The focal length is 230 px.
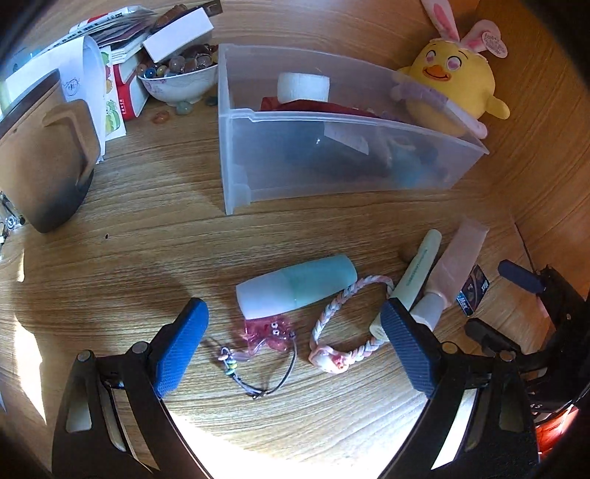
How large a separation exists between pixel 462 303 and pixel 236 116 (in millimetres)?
209

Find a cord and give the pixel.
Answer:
(267, 335)

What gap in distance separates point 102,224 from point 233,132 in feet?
0.42

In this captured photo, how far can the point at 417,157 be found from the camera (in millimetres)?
155

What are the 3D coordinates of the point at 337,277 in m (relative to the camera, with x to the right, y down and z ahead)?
(0.025, 0.023, 0.131)

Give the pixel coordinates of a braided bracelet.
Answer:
[350,317]

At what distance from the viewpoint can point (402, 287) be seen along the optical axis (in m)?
0.13

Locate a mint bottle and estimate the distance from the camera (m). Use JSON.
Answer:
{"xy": [295, 286], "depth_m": 0.121}

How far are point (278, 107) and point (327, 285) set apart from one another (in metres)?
0.12

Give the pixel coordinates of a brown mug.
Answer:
(41,158)

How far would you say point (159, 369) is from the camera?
5.8 cm

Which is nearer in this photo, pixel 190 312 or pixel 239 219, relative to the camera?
pixel 190 312

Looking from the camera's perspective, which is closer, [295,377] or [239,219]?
[295,377]

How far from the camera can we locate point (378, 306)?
13.8 cm

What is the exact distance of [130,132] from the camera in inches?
7.10

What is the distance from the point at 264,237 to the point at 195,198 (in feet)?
0.20

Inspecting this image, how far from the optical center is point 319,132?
0.11m

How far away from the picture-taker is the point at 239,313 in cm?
12.1

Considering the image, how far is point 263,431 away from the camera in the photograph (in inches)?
3.49

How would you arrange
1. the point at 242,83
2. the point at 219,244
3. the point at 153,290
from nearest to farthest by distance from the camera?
the point at 153,290
the point at 219,244
the point at 242,83

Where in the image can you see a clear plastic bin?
(332, 173)

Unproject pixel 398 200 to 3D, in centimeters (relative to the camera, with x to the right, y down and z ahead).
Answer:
(9.6, -3.5, 19.3)
